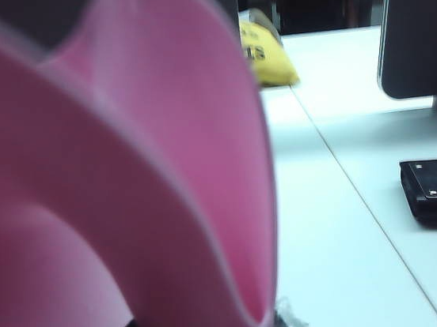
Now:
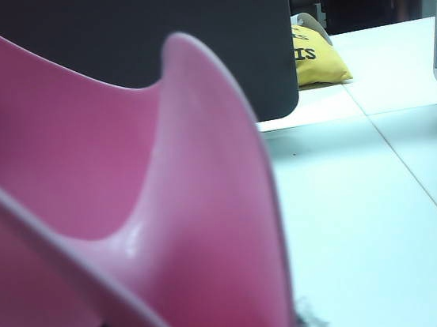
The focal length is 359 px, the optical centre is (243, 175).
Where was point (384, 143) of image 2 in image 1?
[326, 149]
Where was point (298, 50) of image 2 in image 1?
[248, 48]
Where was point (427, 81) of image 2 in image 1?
[370, 90]
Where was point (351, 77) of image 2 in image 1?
[298, 80]
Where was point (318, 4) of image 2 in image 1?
[274, 4]
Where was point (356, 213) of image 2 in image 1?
[295, 222]
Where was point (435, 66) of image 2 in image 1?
[378, 74]
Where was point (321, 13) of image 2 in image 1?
[276, 13]
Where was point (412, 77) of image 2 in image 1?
[356, 84]
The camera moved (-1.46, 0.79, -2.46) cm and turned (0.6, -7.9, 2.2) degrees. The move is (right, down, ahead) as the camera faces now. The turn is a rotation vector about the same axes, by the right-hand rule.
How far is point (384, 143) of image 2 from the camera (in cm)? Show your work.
In image 1: (326, 149)
Lens distortion: small
Without the rotation = (326, 149) rotated by (-0.6, 7.9, -2.2) degrees = (379, 147)
Shift in x = 379 - 384 = -5 px, too small to triangulate
Depth ~ 47.5 cm
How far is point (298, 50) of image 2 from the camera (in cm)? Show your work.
In image 1: (248, 48)
Lens distortion: small
Without the rotation = (248, 48) rotated by (-0.6, 7.9, -2.2) degrees = (293, 50)
Shift in x = 293 - 298 = -5 px, too small to triangulate
Depth ~ 74.6 cm
